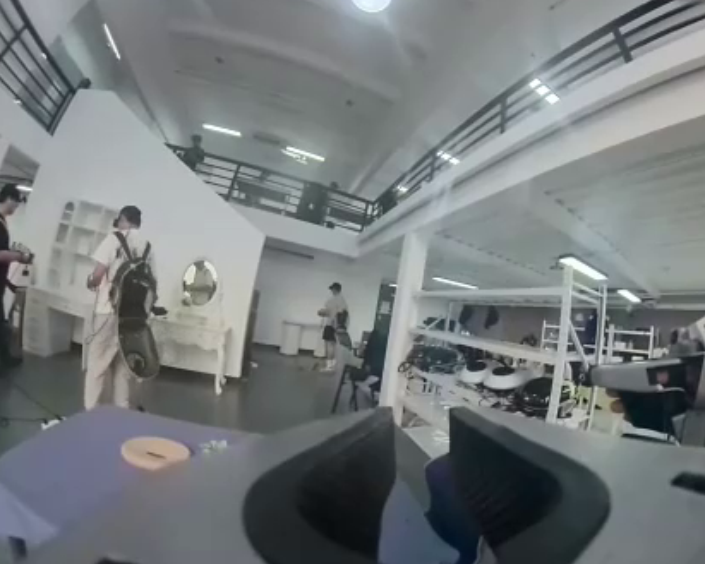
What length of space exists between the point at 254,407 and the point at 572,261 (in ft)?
13.67

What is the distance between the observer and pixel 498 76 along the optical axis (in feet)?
9.91

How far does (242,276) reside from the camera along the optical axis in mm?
3538

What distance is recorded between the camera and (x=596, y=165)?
1091 millimetres

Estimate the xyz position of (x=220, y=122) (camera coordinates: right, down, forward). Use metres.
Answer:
(-3.875, -4.352, 6.571)

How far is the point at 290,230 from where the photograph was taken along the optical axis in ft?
16.53

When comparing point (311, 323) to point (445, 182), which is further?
point (311, 323)

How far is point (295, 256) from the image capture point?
6.00 m

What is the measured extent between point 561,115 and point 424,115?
12.581 feet

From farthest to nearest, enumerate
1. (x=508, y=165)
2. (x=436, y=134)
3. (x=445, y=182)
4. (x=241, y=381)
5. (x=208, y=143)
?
1. (x=208, y=143)
2. (x=436, y=134)
3. (x=241, y=381)
4. (x=445, y=182)
5. (x=508, y=165)

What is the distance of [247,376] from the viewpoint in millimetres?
3812

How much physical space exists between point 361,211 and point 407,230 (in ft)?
9.21

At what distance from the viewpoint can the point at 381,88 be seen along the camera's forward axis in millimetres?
4870

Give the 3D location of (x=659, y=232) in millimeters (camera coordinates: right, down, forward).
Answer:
(3507, -634, 1658)

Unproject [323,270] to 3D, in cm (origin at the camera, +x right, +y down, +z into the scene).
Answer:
(-68.9, -28.1, 621.0)

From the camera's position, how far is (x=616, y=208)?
1685 mm

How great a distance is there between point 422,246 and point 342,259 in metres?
3.33

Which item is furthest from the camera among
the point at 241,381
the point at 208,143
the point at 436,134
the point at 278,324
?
the point at 208,143

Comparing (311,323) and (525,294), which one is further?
(311,323)

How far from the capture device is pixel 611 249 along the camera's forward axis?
2.41 m

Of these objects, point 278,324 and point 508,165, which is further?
point 278,324

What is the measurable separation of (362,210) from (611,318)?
22.240ft

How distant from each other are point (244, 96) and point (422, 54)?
4.27 m
